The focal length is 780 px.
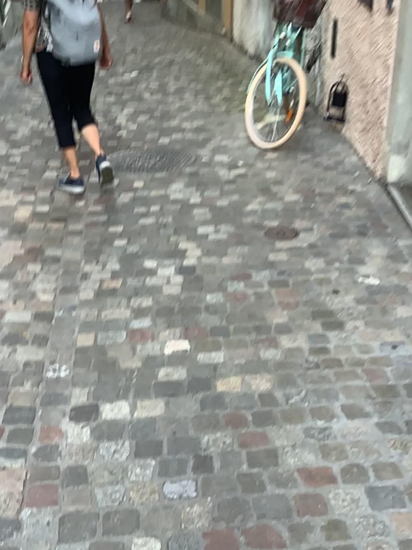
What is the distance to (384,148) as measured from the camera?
435 cm

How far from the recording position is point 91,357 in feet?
10.2

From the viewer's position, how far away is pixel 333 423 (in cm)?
261

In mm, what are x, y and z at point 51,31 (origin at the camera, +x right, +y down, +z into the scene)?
(-887, -1395, 4418)

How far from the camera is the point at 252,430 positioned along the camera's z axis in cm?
260

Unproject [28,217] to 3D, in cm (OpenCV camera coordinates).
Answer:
(-108, -35, 474)

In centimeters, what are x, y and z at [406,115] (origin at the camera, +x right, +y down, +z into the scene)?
(106, -85, 415)

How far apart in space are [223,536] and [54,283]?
1.98 meters

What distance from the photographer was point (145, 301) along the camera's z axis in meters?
3.60

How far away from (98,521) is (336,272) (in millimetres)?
1989

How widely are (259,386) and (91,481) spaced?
2.50 ft

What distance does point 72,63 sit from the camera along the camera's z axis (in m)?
4.59

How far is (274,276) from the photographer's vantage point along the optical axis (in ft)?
12.5

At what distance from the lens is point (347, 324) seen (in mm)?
3295

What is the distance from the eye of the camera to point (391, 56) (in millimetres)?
4142

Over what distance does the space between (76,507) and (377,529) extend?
850 millimetres
